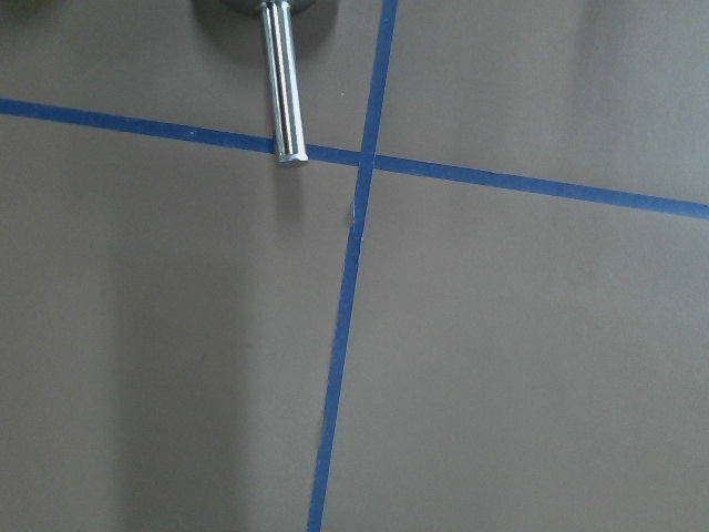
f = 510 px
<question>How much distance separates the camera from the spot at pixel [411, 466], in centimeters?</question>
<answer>37.0 centimeters</answer>
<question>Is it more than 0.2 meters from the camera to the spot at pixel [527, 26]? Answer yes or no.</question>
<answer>yes</answer>
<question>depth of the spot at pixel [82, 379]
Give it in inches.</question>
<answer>13.9 inches</answer>
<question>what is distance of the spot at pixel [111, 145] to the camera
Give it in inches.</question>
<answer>13.5 inches</answer>
